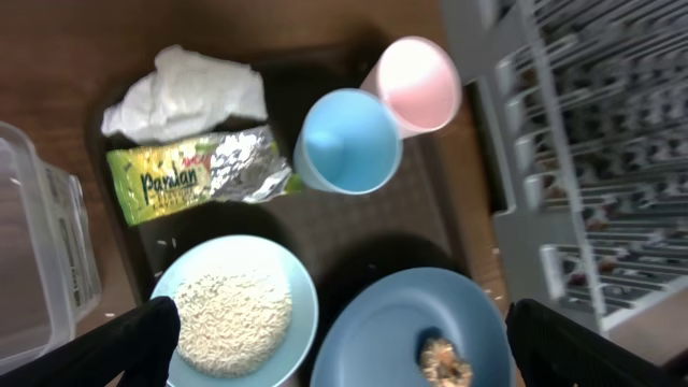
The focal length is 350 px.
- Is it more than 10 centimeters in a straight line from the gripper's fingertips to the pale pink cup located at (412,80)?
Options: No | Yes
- Yes
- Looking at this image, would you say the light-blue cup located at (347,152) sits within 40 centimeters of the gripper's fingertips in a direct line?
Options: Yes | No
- Yes
